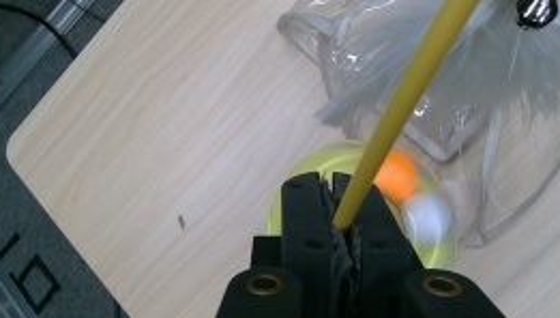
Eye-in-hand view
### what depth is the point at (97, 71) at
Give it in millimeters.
Approx. 515 mm

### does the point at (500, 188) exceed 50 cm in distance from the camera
No

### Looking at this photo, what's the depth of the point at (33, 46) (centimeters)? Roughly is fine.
Approx. 134 cm

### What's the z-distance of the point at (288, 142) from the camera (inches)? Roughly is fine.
Approx. 18 in

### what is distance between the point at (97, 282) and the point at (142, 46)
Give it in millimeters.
Approx. 902 mm

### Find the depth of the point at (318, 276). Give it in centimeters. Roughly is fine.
Approx. 9 cm

